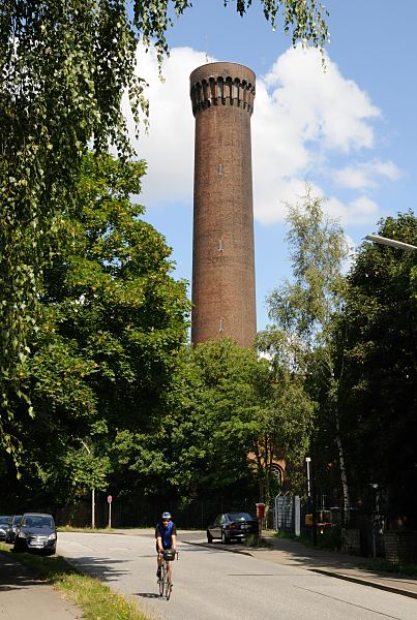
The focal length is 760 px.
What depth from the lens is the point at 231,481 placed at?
52.2m

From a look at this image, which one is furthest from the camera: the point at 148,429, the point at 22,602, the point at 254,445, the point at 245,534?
the point at 254,445

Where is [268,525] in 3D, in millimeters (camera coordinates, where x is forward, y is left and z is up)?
(51719, -4092, -14710)

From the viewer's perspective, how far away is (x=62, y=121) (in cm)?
820

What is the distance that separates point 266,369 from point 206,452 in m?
17.5

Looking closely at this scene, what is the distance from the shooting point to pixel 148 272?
19594 millimetres

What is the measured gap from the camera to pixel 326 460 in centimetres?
3052

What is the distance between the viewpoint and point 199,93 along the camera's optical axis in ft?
235

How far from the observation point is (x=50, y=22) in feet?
27.9

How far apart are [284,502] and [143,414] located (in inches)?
1087

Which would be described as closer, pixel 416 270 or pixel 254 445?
pixel 416 270

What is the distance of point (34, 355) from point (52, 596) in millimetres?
4722

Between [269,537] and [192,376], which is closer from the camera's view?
[192,376]

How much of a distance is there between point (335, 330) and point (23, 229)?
2111 centimetres

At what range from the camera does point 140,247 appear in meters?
19.8

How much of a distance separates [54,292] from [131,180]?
14.6ft

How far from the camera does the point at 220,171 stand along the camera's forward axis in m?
67.5

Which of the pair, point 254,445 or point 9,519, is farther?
point 254,445

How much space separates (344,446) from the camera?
93.1 ft

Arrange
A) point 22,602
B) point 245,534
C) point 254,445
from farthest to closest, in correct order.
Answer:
point 254,445, point 245,534, point 22,602

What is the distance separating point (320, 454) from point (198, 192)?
41542 millimetres

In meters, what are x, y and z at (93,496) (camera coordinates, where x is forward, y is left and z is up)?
(60.75, 9.20, -14.96)

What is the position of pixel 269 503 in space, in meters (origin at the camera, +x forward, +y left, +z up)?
(51.69, -4.16, -13.22)
